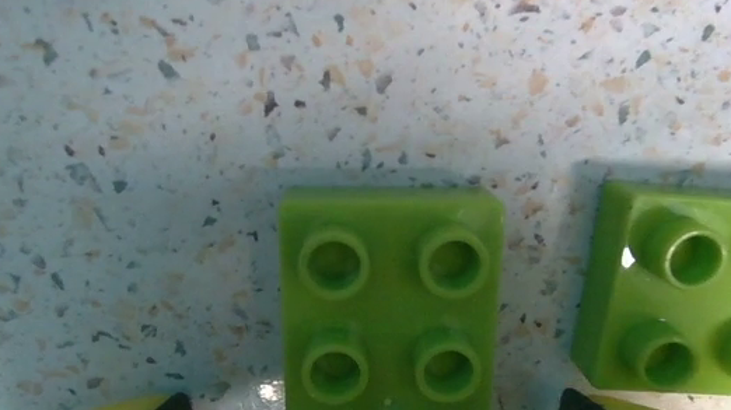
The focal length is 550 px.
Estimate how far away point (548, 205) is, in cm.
8.6
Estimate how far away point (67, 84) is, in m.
0.08
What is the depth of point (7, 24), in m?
0.08
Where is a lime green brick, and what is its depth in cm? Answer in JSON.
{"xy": [390, 307], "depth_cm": 7.8}
